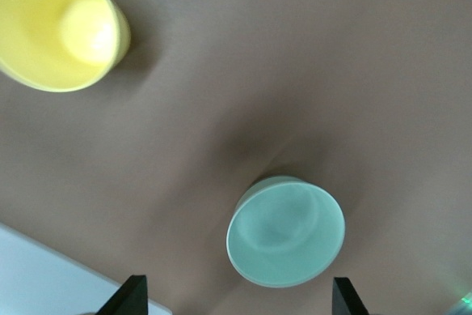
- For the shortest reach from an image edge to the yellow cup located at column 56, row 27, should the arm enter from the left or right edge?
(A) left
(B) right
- (A)
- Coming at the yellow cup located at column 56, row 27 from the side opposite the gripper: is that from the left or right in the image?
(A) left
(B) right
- (A)
